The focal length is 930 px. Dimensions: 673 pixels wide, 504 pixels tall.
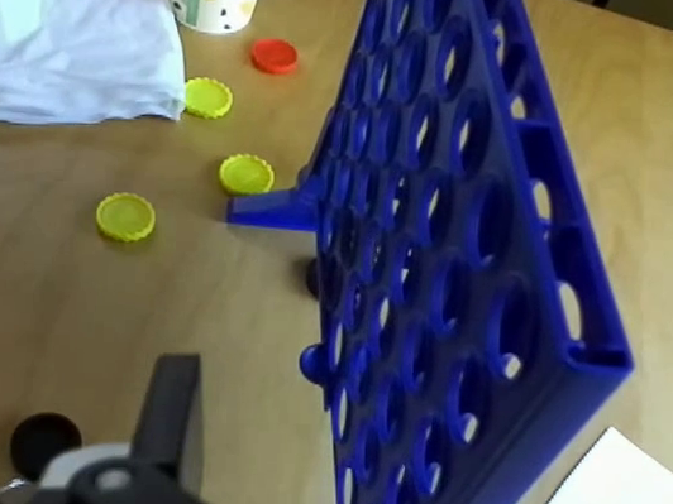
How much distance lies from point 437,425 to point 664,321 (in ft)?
1.075

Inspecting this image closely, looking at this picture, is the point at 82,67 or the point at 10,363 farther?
the point at 82,67

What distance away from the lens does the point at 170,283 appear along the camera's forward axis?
0.493m

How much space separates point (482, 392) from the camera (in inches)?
9.43

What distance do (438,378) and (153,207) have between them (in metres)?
0.293

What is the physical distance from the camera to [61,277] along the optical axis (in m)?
0.479

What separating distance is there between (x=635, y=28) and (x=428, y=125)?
1.690ft

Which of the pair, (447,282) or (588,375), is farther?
(447,282)

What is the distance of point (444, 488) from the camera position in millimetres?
258

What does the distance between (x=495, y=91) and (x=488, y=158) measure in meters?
0.018

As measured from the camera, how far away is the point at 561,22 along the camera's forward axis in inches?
29.37

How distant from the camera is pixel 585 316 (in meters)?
0.211

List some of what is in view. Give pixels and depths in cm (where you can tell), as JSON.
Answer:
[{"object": "dark disc", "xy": [46, 445]}, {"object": "napkin", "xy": [37, 15], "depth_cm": 59.0}]

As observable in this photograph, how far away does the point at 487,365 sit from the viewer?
0.769 ft

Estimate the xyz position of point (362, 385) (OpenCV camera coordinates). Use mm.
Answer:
(10, 52, 360)

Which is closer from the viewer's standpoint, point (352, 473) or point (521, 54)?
point (521, 54)

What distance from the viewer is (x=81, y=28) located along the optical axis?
594 millimetres

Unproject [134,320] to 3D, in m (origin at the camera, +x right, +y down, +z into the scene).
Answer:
(-0.104, 0.035, 0.472)
